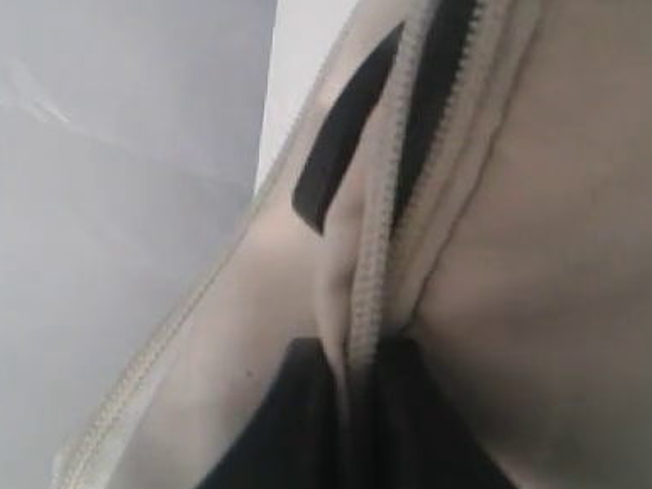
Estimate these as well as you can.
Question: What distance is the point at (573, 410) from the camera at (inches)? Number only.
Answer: 5

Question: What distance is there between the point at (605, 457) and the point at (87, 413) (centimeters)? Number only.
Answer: 36

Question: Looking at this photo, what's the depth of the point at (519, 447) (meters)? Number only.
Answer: 0.12

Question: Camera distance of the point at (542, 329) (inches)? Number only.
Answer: 5

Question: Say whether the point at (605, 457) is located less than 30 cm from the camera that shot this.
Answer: yes

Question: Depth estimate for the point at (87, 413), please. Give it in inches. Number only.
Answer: 17

